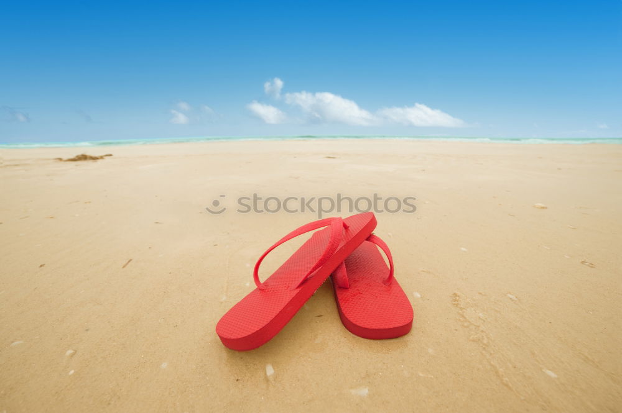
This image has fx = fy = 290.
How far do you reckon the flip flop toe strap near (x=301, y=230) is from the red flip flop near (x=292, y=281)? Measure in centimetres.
The vector from the flip flop toe strap near (x=301, y=230) to the red flip flop near (x=292, y=281) has a length of 7 centimetres.
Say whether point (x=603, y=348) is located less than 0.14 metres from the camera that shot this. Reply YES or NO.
NO
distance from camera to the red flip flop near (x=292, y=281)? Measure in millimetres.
The camera is separated from the red flip flop near (x=292, y=281) by 368 millimetres.
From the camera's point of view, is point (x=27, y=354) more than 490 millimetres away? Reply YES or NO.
NO
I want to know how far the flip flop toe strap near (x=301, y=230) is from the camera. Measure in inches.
Measured from the camera, the flip flop toe strap near (x=301, y=230) is 15 inches away.
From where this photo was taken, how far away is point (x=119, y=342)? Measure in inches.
Looking through the camera, point (x=119, y=342) is about 13 inches away.
